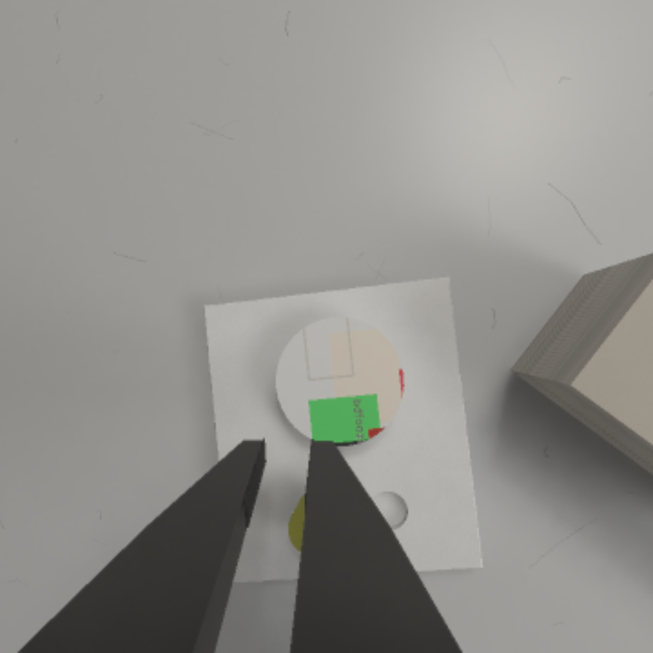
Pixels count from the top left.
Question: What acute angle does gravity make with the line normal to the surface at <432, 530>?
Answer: roughly 0 deg

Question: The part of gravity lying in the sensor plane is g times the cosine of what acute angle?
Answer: roughly 82 deg

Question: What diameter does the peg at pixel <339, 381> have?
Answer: roughly 4.8 centimeters

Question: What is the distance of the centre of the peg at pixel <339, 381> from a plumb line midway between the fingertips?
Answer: roughly 2.3 centimeters

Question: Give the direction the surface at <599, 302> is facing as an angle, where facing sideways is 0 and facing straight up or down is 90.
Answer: roughly 0 deg

